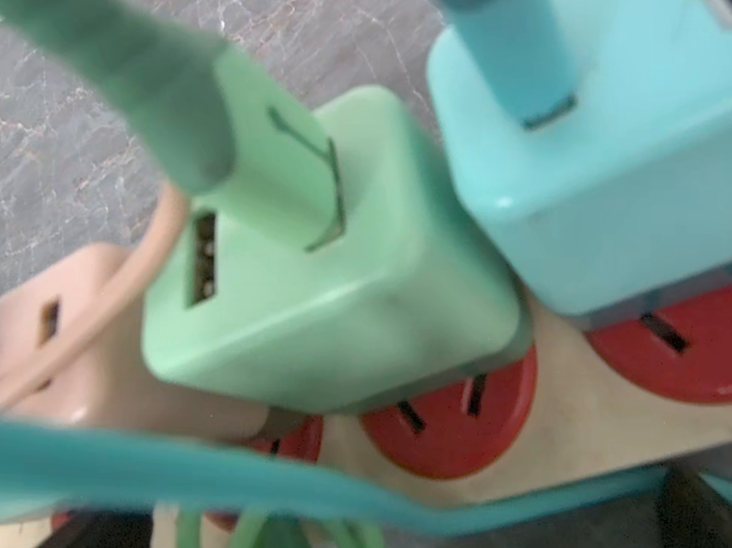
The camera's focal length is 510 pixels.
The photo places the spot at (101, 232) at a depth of 8.3 in.
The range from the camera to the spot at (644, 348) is 4.0 in.
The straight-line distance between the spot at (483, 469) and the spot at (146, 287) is 3.1 in.
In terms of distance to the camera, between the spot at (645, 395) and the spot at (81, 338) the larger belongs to the spot at (645, 395).
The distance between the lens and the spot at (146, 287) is 3.3 in.
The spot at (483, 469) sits 4.5 in from the camera.
